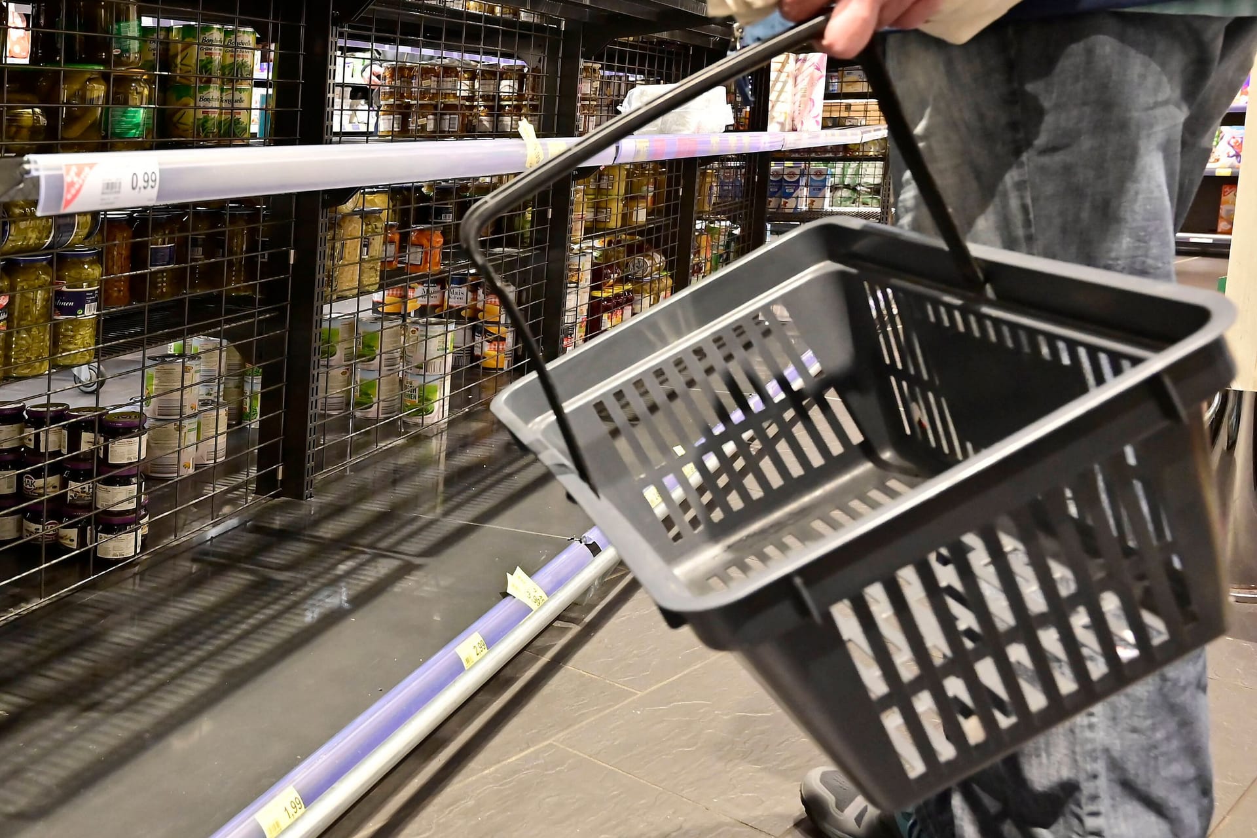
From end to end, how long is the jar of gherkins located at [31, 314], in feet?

0.6 feet.

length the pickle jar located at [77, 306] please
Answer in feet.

0.6 feet.

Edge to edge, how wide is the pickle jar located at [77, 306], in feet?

0.2 feet.

